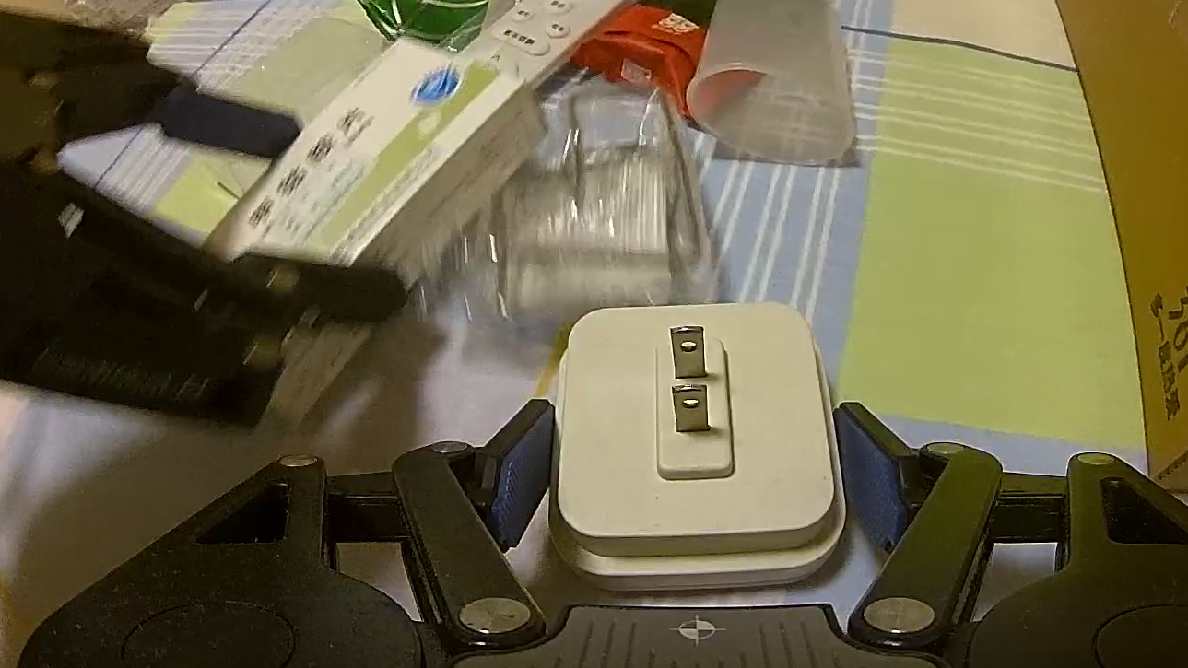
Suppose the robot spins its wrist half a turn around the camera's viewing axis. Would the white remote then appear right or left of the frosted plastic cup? Right.
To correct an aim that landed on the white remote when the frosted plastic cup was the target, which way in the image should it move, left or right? Right.
